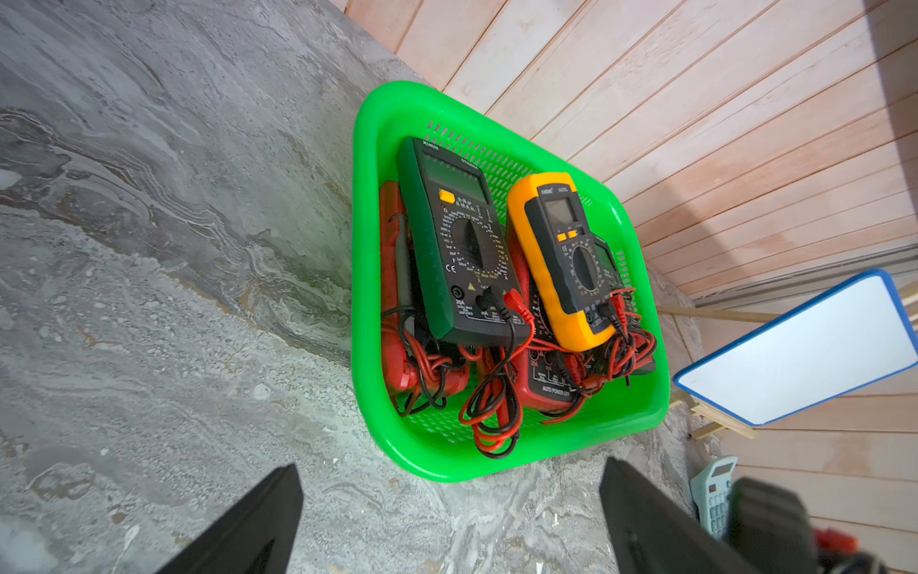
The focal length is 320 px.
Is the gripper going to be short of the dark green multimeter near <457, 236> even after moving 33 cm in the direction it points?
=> No.
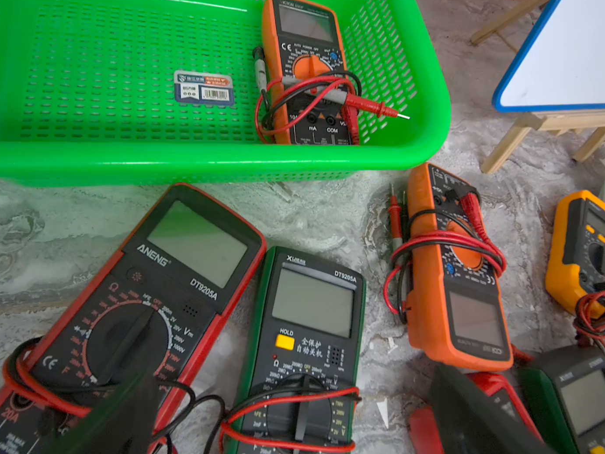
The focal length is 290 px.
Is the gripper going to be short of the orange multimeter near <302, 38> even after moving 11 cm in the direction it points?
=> Yes.
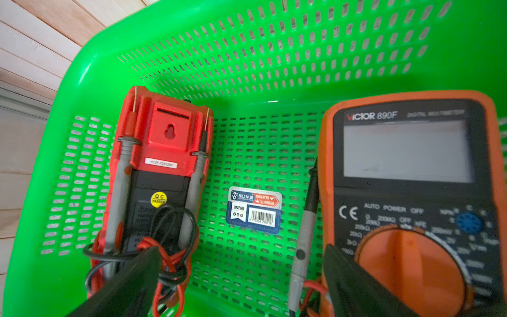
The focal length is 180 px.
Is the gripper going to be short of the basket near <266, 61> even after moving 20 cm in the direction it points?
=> No.
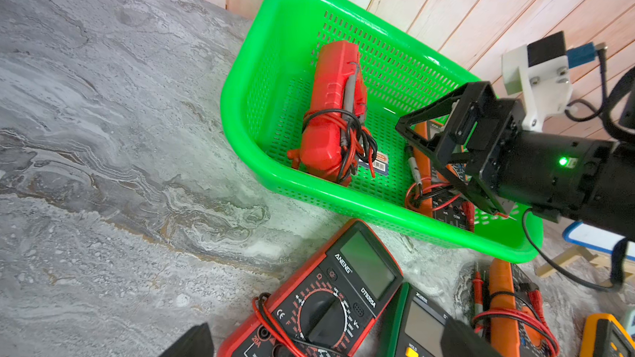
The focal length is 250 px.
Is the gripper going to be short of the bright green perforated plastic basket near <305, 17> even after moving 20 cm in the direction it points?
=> Yes.
